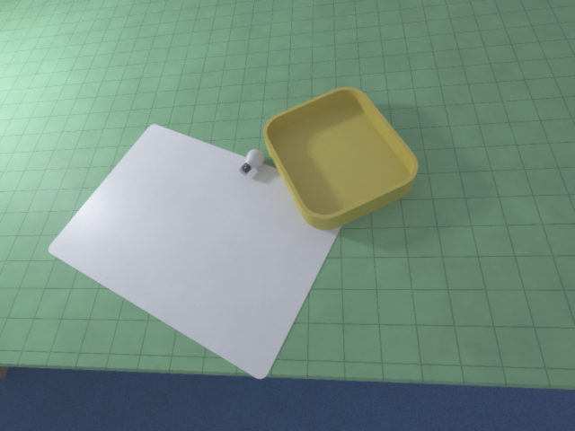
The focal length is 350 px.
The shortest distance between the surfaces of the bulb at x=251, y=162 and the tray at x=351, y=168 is 0.9 cm.
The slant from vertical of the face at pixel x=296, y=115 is 0 deg.
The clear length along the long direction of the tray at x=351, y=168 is 15.9 cm.
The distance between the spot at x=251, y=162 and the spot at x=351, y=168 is 12.5 cm.
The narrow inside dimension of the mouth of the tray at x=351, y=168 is 13.3 cm.
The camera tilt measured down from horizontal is 61 deg.
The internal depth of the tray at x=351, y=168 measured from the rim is 2.5 cm.
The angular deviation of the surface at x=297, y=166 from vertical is 90 deg.
